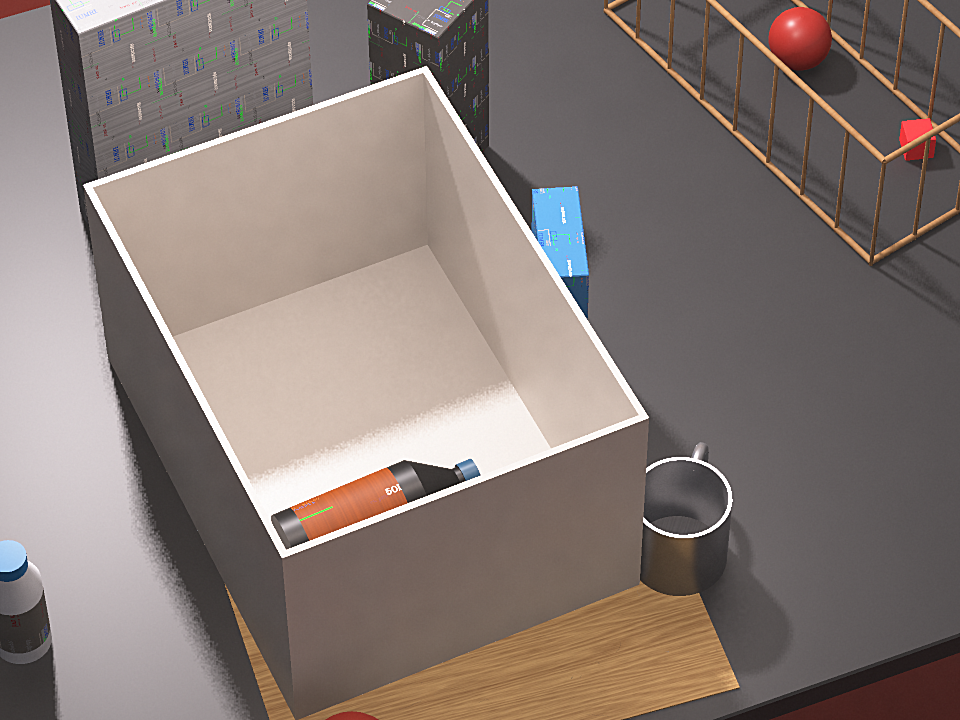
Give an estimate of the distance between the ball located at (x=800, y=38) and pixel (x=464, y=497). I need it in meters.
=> approximately 0.71 m
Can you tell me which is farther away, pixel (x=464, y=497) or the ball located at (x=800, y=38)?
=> the ball located at (x=800, y=38)
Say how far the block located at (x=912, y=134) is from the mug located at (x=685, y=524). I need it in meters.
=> approximately 0.46 m
